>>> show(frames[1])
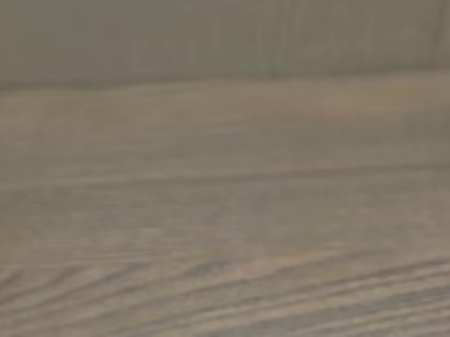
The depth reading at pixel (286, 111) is 23 inches.
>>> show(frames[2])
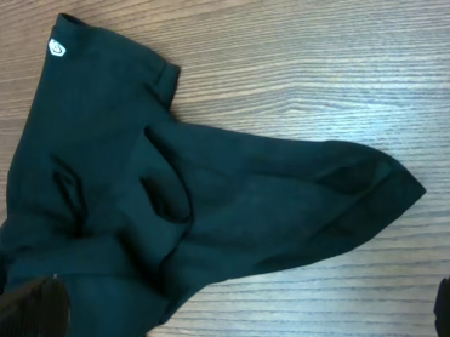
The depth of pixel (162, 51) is 15 inches.
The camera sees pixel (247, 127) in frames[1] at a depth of 22 inches.
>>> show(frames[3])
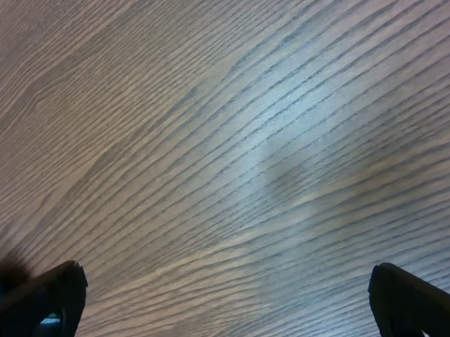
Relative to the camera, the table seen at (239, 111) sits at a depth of 9 inches.
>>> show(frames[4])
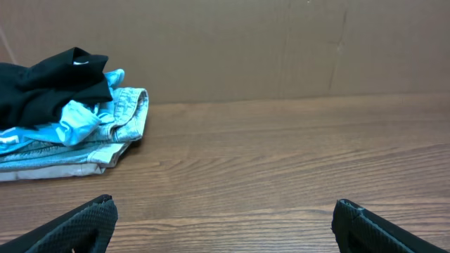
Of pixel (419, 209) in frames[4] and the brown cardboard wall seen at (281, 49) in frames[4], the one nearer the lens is pixel (419, 209) in frames[4].
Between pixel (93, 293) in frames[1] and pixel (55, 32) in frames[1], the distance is 11 inches.
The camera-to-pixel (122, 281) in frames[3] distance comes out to 12 inches.
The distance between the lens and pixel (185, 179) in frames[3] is 10 inches.
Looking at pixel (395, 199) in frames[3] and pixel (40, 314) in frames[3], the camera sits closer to pixel (40, 314) in frames[3].
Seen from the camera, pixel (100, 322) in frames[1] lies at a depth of 14 inches.
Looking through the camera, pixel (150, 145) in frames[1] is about 21 inches away.
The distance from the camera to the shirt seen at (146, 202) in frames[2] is 14 inches.
